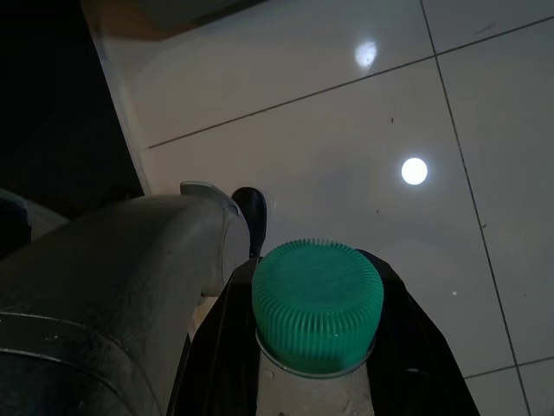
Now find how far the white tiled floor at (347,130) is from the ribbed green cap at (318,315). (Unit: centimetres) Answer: 58.2 cm
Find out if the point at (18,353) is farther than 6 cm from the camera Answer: yep
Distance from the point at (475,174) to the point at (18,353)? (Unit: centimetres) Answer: 66.2 cm
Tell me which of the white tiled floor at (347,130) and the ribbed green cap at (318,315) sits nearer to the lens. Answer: the ribbed green cap
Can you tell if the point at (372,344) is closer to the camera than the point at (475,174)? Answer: yep
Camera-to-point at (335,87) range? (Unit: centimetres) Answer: 61.1 cm
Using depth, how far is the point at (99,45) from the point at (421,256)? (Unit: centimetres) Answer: 69.6 cm
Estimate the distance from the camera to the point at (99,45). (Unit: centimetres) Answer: 63.5 cm
